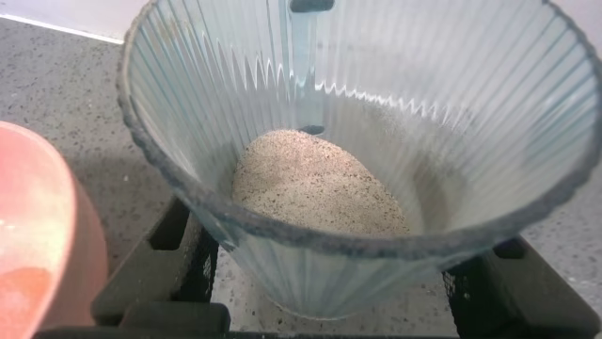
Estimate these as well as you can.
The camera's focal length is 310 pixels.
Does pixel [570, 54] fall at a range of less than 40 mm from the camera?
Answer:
No
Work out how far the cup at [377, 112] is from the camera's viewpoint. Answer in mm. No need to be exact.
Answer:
141 mm
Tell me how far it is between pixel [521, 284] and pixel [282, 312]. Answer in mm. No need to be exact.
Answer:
114 mm
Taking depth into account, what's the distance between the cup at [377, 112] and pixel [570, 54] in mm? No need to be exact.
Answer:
71 mm
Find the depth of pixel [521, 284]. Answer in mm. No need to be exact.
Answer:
69 mm
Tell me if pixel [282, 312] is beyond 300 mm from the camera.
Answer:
No
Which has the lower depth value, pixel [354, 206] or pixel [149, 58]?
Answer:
Pixel [149, 58]
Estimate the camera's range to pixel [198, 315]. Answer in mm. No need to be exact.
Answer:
62 mm
